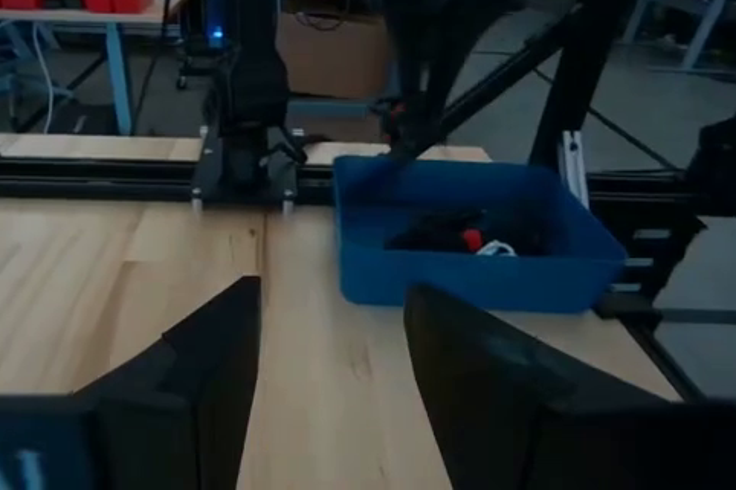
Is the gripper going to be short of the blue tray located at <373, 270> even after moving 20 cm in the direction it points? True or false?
True.
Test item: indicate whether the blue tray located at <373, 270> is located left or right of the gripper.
Right.
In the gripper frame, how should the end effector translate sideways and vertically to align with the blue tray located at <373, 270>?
5.6 cm right and 13.6 cm down.
